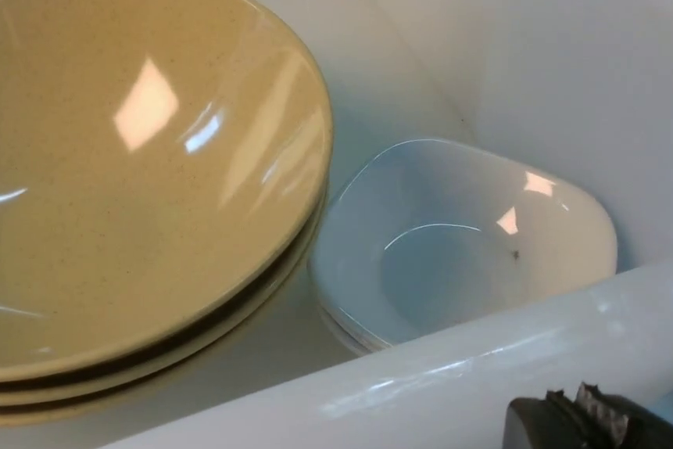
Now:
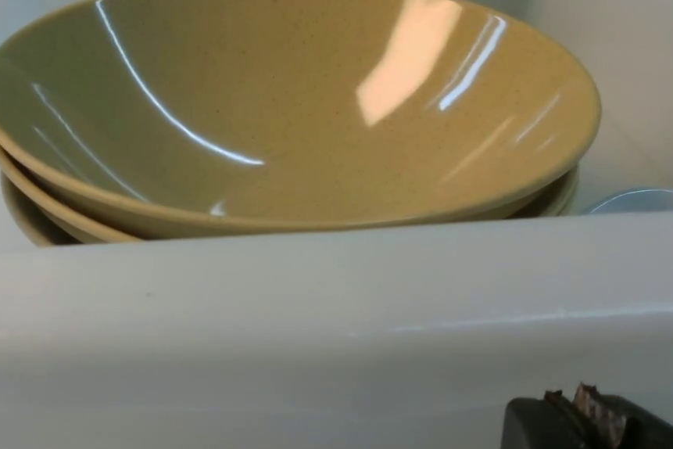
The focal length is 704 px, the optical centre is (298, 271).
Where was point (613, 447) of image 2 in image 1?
on the gripper
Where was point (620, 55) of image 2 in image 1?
out of view
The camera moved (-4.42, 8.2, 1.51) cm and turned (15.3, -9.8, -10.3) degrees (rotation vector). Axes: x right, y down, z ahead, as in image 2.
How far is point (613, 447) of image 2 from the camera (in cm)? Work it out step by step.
In image 1: it moves with the camera, so can't triangulate
Depth by eye: about 10.0 cm
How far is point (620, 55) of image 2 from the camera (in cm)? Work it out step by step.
In image 1: out of view, so can't triangulate
Depth by eye: about 44.6 cm
